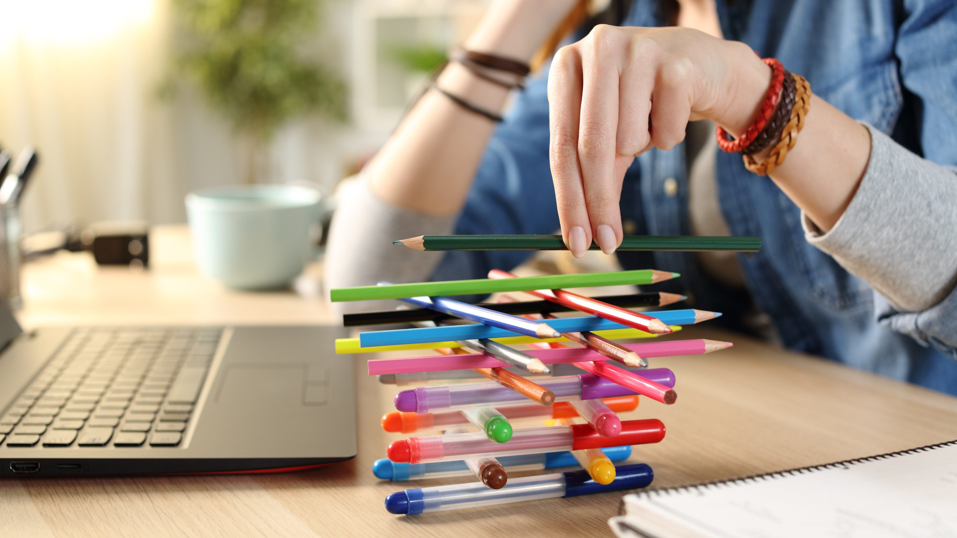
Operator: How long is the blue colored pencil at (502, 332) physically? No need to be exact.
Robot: 17 cm.
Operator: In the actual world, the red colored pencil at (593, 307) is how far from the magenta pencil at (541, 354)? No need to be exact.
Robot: 4 cm.
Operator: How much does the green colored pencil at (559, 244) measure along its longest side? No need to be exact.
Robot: 18 cm.
